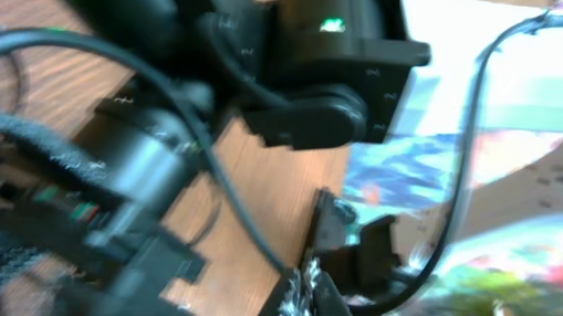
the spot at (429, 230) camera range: 34 cm
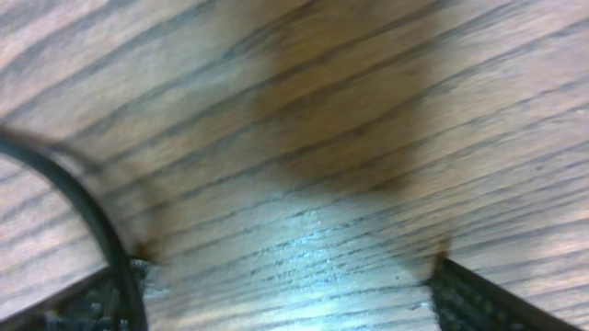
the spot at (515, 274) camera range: 9 cm
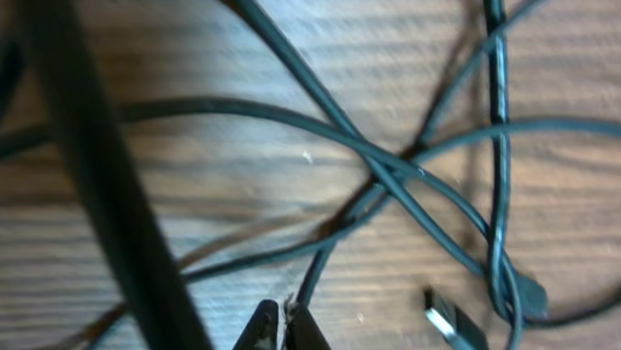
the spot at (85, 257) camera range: 10 cm
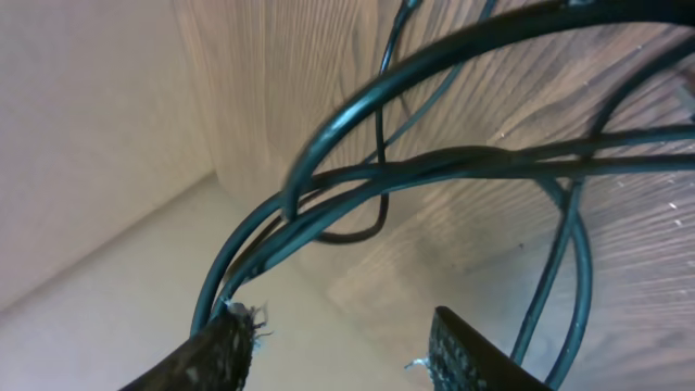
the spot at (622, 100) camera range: 16 cm
